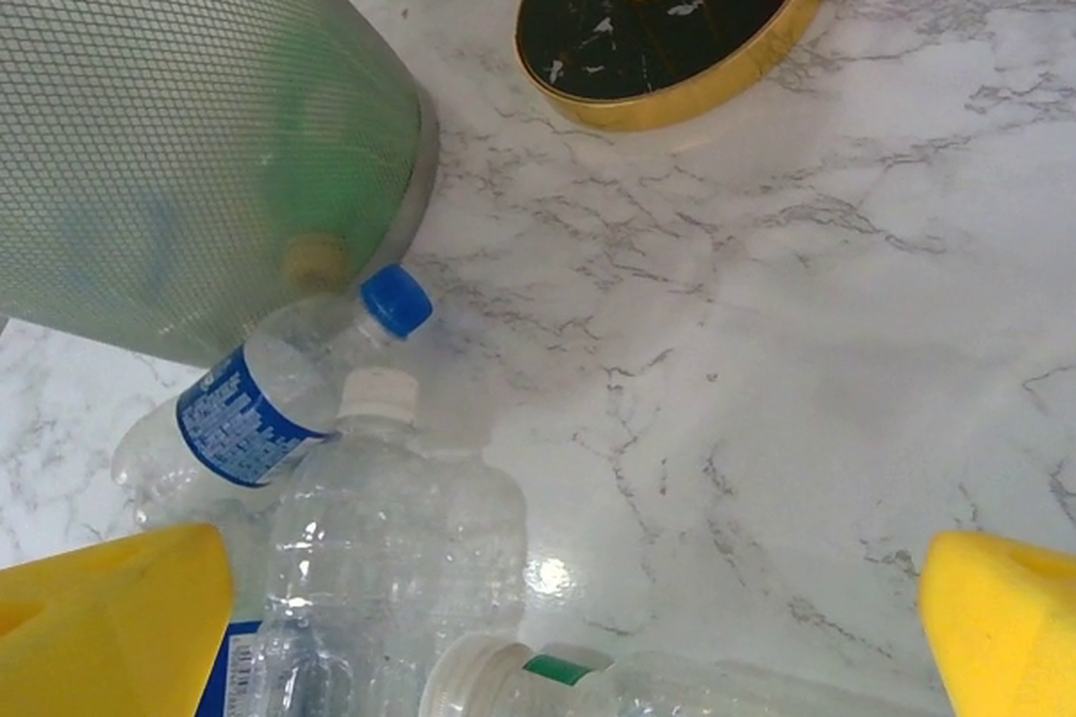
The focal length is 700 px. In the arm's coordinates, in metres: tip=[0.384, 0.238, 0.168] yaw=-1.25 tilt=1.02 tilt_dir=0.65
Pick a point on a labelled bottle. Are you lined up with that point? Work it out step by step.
Labelled bottle: pixel (240, 427)
Going straight down, the gripper lands at: (810, 632)
Gap right in the picture ≈ -0.212 m
Gap up in the picture ≈ 0.079 m
Picture right, in the arm's axes = (cos(yaw), sin(yaw)) = (cos(-1.25), sin(-1.25)) = (0.315, -0.949)
Picture up, in the arm's axes = (-sin(yaw), cos(yaw)) = (0.949, 0.315)
Move = gap right · picture right + gap up · picture up = -0.212 · (0.315, -0.949) + 0.079 · (0.949, 0.315) = (0.008, 0.226) m
New position = tip + move = (0.384, 0.238) + (0.008, 0.226) = (0.392, 0.464) m
Distance to move = √(0.008² + 0.226²) = 0.226 m
Lined up (within 0.02 m)? 0.226 ≥ 0.02, so no
